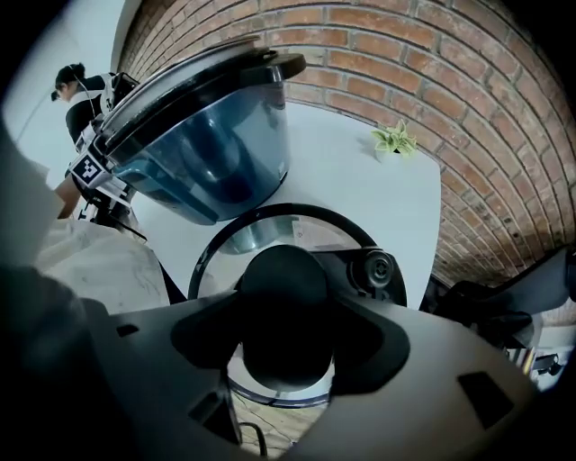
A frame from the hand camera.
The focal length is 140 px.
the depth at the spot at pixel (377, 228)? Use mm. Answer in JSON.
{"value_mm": 208}
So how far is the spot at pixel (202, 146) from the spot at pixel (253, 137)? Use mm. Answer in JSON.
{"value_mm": 53}
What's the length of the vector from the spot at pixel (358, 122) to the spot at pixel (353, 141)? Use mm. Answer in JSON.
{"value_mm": 110}
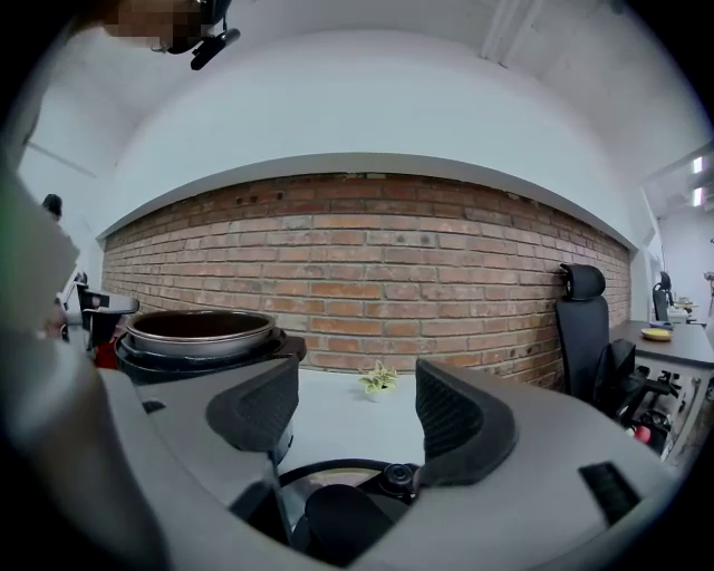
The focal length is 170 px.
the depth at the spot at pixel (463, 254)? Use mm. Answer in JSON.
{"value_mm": 530}
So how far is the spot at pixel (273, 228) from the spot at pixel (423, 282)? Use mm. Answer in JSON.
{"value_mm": 552}
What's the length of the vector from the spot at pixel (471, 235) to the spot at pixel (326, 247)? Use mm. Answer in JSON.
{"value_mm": 514}
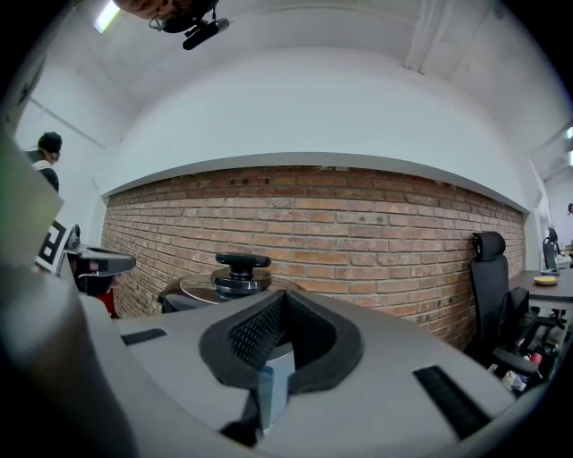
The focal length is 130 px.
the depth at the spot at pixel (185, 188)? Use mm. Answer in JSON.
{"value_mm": 724}
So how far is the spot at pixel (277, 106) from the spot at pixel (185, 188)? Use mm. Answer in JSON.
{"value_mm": 718}
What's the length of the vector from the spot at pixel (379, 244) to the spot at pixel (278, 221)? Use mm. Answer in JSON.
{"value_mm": 448}
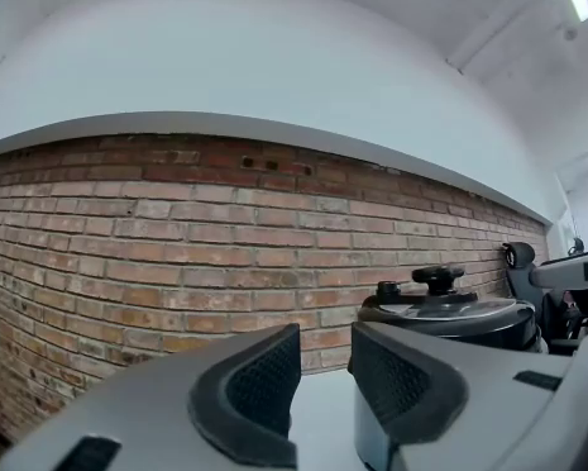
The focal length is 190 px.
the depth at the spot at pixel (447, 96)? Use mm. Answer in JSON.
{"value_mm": 769}
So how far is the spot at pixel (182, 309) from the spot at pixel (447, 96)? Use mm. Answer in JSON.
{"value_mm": 1602}
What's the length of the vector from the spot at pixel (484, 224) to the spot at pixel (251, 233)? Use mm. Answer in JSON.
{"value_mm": 1230}
